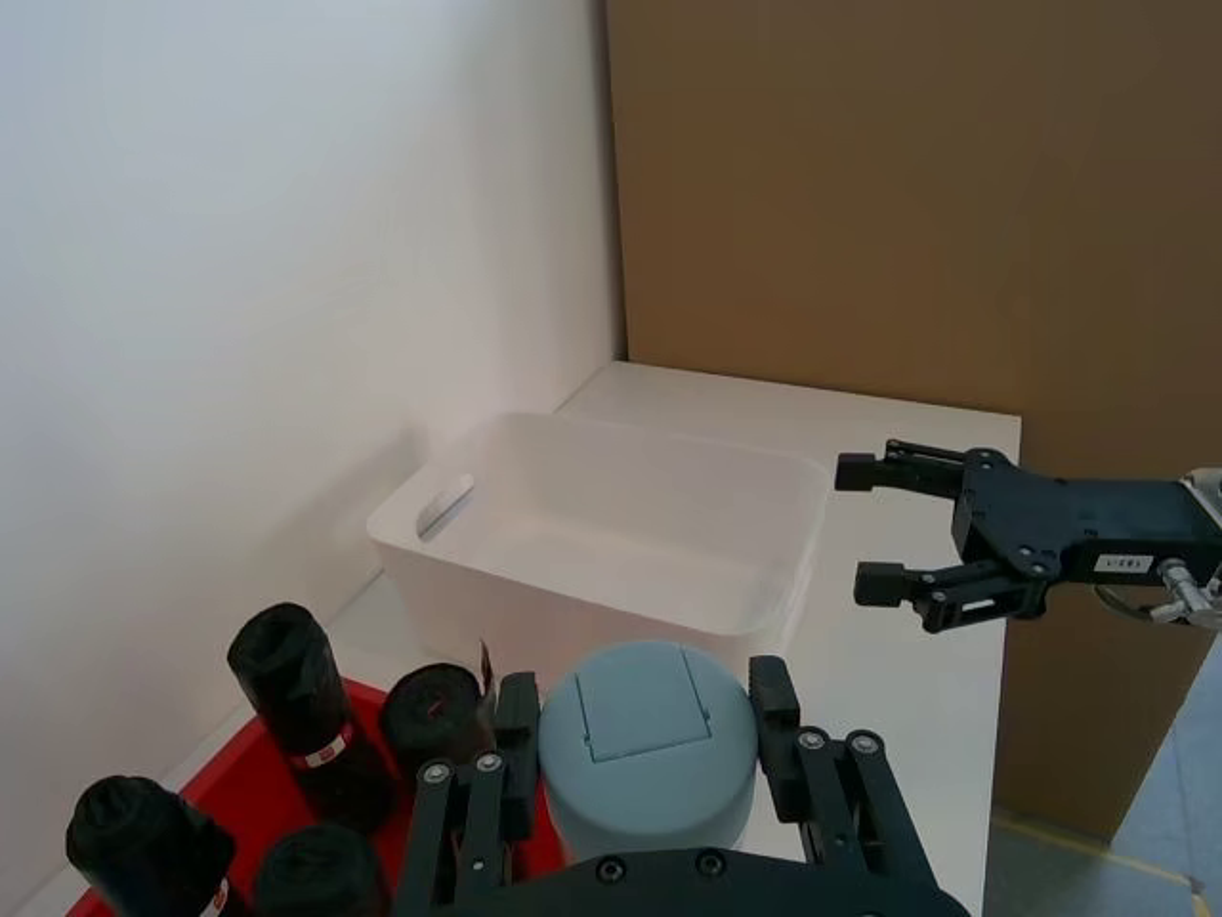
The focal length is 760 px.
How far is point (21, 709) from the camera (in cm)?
41.4
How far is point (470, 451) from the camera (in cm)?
63.5
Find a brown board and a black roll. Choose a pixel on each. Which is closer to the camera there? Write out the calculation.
Brown board: pixel (940, 201), depth: about 73.2 cm
Black roll: pixel (319, 874), depth: about 26.5 cm
Depths: 26.5 < 73.2
Closer: black roll
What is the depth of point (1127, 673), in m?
0.896
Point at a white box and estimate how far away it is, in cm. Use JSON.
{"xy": [554, 539], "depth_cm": 67.6}
